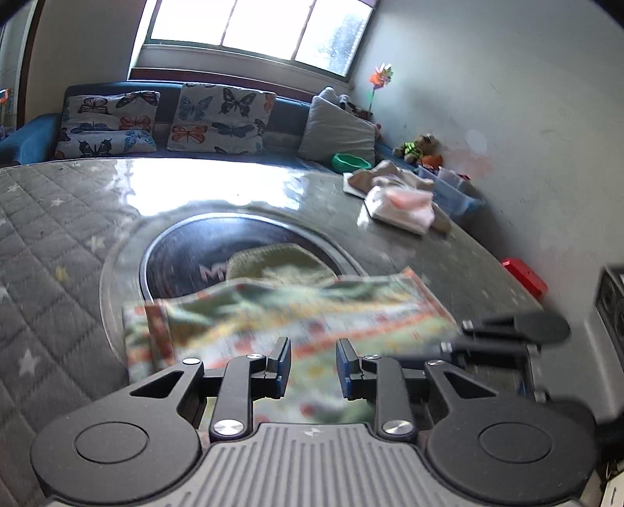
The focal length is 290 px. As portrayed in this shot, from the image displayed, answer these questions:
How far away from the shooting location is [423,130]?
1.960m

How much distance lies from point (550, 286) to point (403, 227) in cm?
143.1

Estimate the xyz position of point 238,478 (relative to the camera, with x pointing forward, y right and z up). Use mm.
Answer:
(45, -15, -39)

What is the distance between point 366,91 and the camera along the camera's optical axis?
238.6cm

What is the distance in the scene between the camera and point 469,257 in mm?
564

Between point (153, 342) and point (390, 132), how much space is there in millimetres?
2535

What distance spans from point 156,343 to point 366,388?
160 millimetres

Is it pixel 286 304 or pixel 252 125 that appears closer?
pixel 286 304

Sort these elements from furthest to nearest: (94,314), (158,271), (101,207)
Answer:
(101,207), (158,271), (94,314)

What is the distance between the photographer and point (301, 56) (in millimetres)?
2239

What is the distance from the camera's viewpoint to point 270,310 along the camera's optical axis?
0.245m

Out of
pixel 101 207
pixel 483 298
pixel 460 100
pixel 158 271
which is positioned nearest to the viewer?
pixel 158 271

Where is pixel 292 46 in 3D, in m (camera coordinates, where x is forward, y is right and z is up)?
(2.136, -0.201, 2.179)

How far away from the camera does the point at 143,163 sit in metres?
0.444

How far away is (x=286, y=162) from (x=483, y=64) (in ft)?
5.350

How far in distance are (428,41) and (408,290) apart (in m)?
2.551

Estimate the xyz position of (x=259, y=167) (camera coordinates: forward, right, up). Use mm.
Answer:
(577, -114, 226)

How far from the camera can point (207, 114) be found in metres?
1.459

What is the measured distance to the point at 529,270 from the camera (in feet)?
4.260

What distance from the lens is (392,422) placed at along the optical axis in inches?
2.45

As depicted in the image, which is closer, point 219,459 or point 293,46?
point 219,459

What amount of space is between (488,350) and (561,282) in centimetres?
168.0

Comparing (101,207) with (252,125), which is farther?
(252,125)
